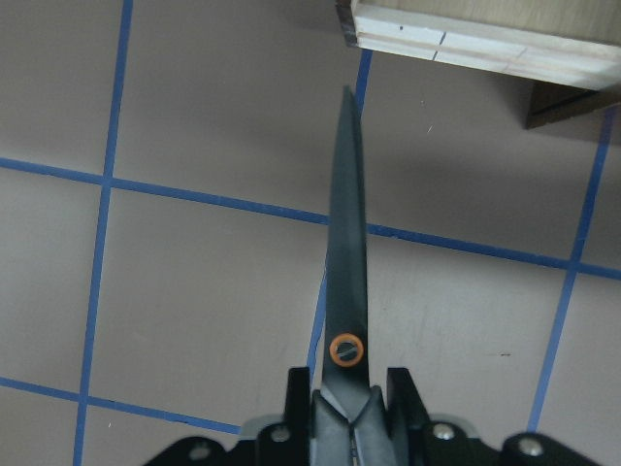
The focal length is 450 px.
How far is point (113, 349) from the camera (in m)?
0.48
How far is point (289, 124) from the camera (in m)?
0.45
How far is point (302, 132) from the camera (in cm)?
44.5
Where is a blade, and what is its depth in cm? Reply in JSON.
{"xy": [345, 390], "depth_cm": 14.6}
